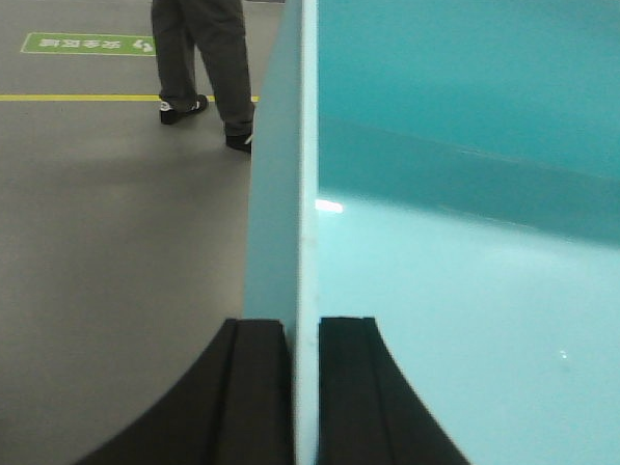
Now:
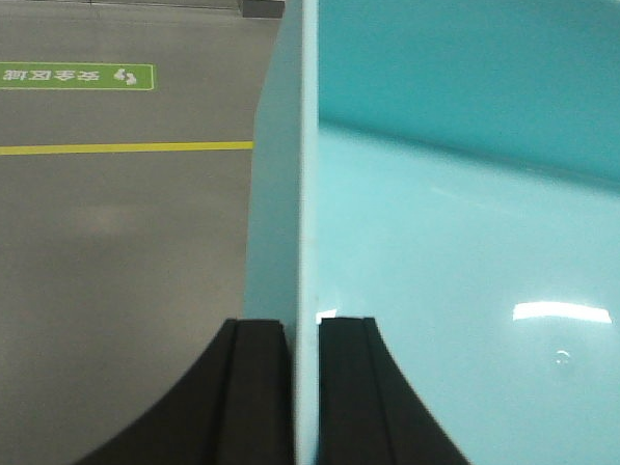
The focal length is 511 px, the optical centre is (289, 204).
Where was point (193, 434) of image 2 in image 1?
on the gripper
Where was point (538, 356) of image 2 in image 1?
[538, 357]
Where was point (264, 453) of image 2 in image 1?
on the gripper
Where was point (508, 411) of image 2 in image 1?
[511, 415]
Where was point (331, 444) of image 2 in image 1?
on the gripper
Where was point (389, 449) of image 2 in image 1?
on the gripper
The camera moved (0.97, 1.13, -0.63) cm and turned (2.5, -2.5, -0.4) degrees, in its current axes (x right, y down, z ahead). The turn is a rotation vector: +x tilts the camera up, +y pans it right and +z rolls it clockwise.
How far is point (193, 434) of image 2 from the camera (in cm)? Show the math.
Same point in image 1: it moves with the camera, so can't triangulate
Depth by eye ≈ 7.9 cm
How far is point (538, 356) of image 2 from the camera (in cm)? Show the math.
Same point in image 1: (538, 357)
Lens distortion: small
Corrected for the turn = (538, 357) rotated by (-2.5, 2.5, 0.4) degrees = (569, 387)
Parallax in x = 569 − 538 = 31 px
Pixels from centre = 569 − 289 = 280 px
Depth = (focal length × move right − pixels from centre × move ahead) ÷ parallax = (511 × 0.97 − 280 × (-0.63)) ÷ 31 = (495.67 − (-176.4)) ÷ 31 = 672.07 ÷ 31 = 21.7 cm
